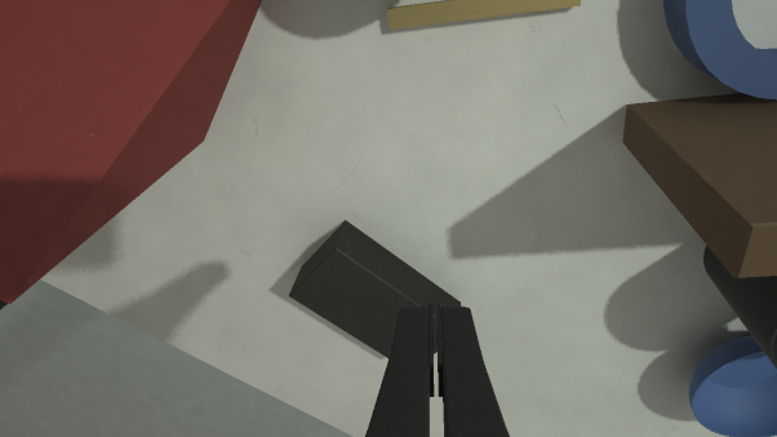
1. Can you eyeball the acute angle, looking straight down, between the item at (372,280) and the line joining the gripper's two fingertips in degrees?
43 deg
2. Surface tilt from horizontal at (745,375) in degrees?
0 deg
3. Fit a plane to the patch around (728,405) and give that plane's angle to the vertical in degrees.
45 deg
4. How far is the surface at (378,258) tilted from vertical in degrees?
0 deg
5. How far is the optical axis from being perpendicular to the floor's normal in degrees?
57 deg
